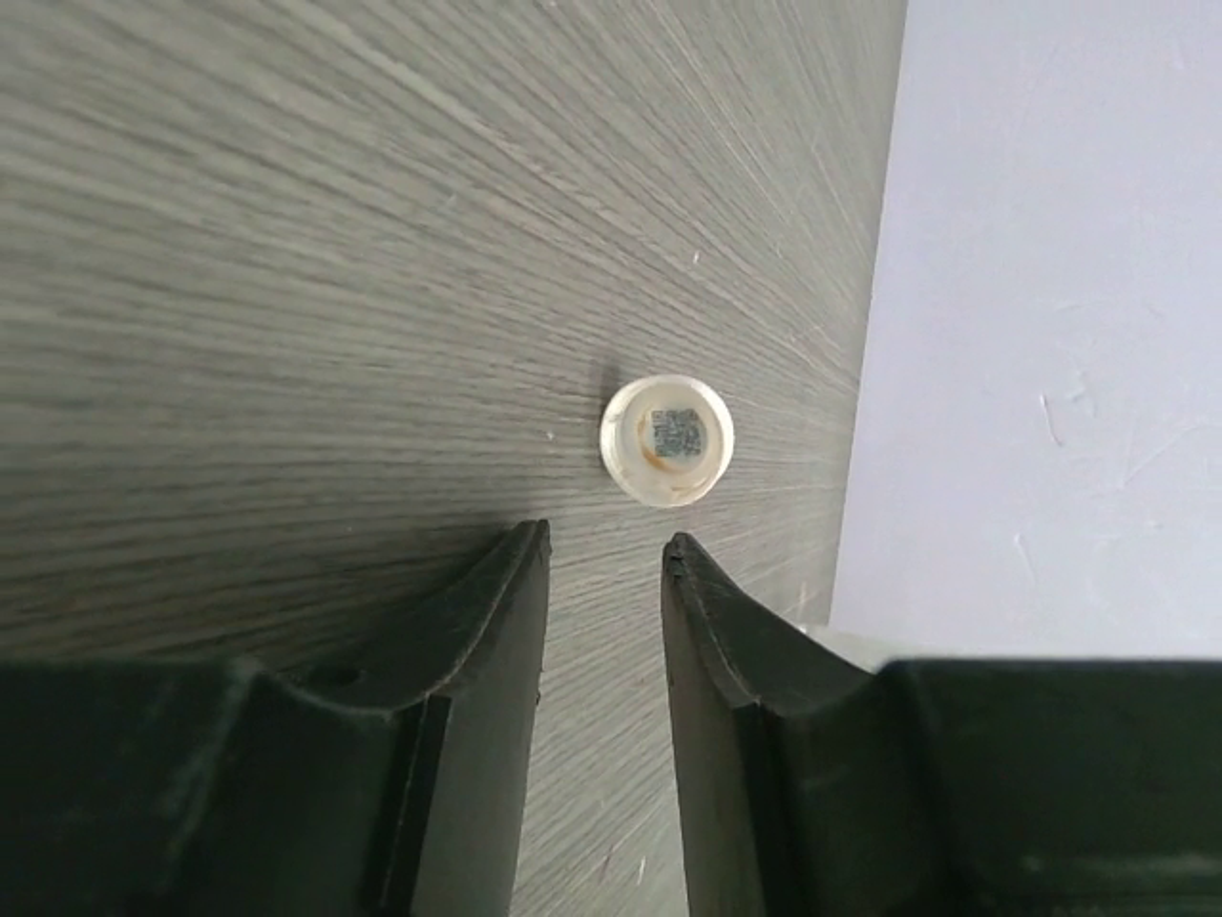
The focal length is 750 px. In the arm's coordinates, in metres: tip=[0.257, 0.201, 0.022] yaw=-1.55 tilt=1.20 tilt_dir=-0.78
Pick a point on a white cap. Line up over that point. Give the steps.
White cap: at (669, 428)
Where the gripper would land: (536, 537)
Offset right in the picture ~ 0.007 m
Offset up in the picture ~ 0.025 m
Picture right, in the arm's axes = (cos(yaw), sin(yaw)) = (cos(-1.55), sin(-1.55)) = (0.021, -1.000)
Picture up, in the arm's axes = (-sin(yaw), cos(yaw)) = (1.000, 0.021)
Move = offset right * picture right + offset up * picture up = 0.007 * (0.021, -1.000) + 0.025 * (1.000, 0.021) = (0.025, -0.006) m
Target = tip + move = (0.257, 0.201) + (0.025, -0.006) = (0.282, 0.195) m
Length of the move = sqrt(0.025**2 + (-0.006)**2) = 0.026 m
Lined up before moving (within 0.02 m)? 0.026 >= 0.02, so no
